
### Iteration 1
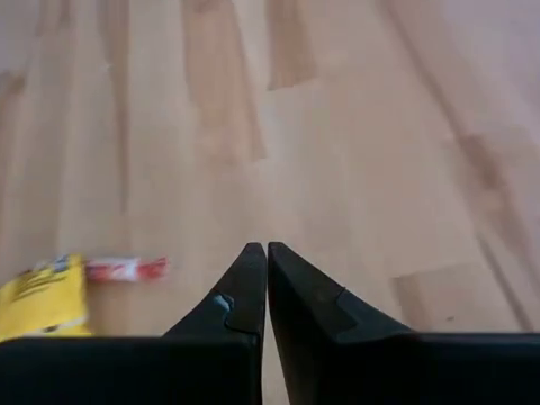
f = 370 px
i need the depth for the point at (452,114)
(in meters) Approximately 0.207m.
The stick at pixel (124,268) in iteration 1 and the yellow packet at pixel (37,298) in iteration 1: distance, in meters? About 0.045m, straight-line.

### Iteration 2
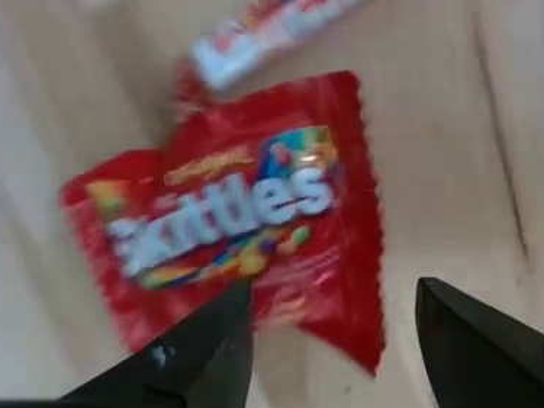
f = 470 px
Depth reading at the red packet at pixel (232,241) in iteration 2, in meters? That's 0.115m.
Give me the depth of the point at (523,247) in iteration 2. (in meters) 0.117m from the camera.
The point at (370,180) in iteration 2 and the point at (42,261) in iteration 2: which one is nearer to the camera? That would be the point at (370,180) in iteration 2.
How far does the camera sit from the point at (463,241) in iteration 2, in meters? Depth: 0.119m.
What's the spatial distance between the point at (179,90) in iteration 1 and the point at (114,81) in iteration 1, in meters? It comes to 0.056m.
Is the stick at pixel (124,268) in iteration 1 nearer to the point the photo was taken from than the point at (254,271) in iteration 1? no
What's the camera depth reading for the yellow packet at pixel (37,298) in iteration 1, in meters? About 0.174m from the camera.
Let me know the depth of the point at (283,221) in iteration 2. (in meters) Roughly 0.112m.
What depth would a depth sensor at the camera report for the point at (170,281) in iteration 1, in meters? Close to 0.188m.
